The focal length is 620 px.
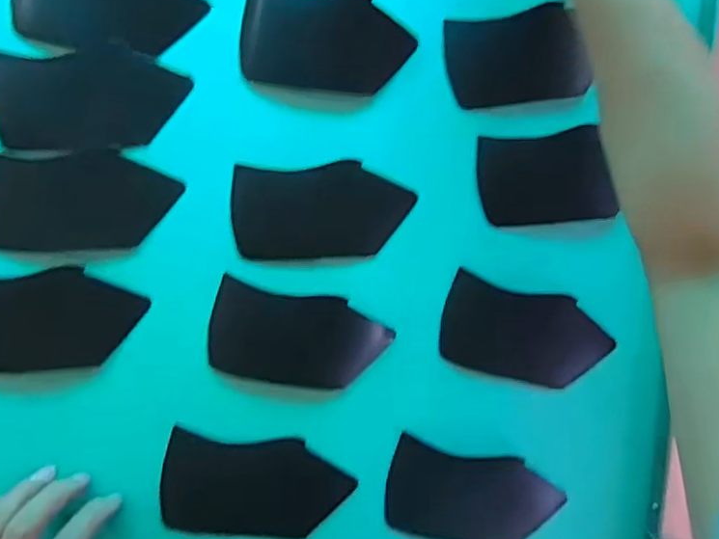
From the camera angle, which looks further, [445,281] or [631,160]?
[445,281]

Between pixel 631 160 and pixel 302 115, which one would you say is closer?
pixel 631 160

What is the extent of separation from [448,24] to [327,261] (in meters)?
0.199

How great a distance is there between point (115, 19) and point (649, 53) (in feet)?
1.182

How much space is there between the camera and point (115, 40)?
452 mm

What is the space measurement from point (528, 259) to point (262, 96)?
0.232 meters

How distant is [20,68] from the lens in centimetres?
45.8

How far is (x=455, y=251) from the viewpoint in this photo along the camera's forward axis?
46.3 cm

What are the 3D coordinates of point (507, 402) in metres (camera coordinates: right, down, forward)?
(0.115, 0.099, 0.477)

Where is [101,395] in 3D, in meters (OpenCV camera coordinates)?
(-0.175, 0.084, 0.487)

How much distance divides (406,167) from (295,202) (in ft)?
0.279

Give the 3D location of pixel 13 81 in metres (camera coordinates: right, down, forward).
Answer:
(-0.235, -0.134, 0.460)

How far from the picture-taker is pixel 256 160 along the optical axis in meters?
0.461

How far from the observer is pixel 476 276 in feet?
1.521

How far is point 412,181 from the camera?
1.510 feet

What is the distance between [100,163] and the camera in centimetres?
46.6

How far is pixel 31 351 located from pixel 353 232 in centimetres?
23.1

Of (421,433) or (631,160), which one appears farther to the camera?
(421,433)

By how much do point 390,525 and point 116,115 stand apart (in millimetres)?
356

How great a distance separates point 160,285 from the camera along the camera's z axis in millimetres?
475

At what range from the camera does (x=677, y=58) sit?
0.282m
